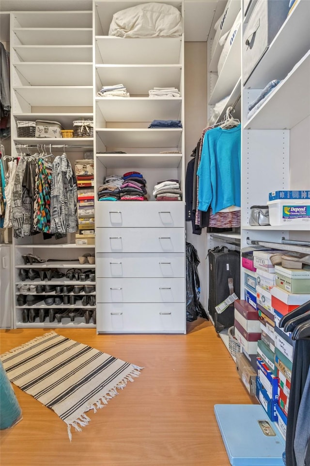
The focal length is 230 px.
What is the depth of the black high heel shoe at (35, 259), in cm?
215.6
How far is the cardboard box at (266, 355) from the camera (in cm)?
103.1
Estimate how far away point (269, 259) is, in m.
1.10
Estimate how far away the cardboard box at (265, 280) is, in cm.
107.5
